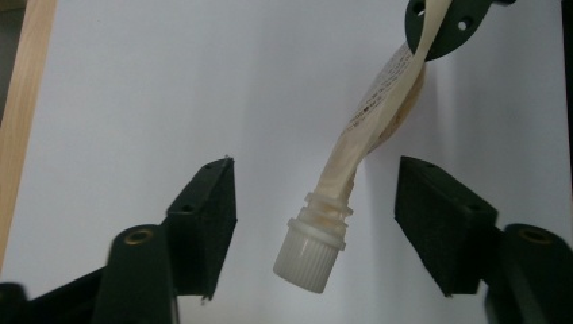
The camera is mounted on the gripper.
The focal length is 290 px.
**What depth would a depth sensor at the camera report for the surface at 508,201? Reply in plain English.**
In this image, the depth of the surface at 508,201 is roughly 0.198 m.

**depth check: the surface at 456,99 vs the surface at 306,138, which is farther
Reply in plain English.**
Given the surface at 456,99 and the surface at 306,138, the farther one from the lens is the surface at 306,138.

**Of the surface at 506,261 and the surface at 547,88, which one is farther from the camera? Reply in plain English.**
Comparing the surface at 547,88 with the surface at 506,261, the object at greater depth is the surface at 547,88.

